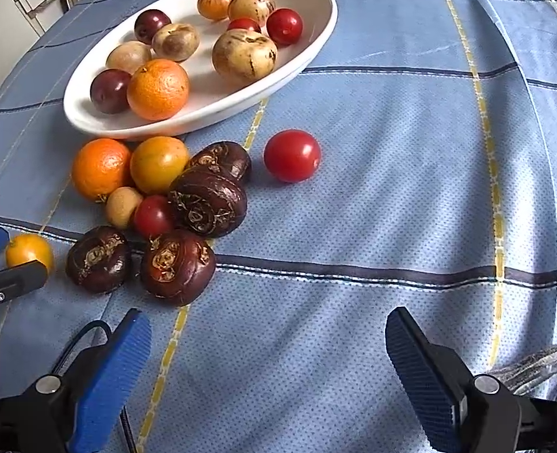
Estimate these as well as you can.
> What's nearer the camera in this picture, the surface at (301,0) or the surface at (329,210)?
the surface at (329,210)
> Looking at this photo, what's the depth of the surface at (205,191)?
175 mm
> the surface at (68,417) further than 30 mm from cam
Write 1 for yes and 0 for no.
1
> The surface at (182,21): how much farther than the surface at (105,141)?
130 mm
